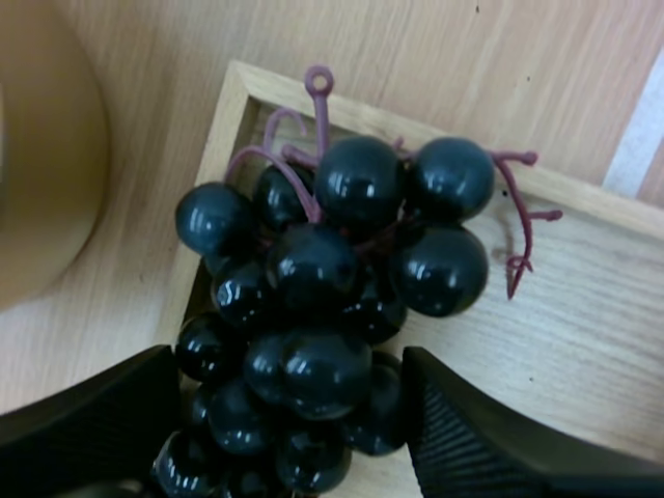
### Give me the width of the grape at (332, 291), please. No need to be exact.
0.02 metres

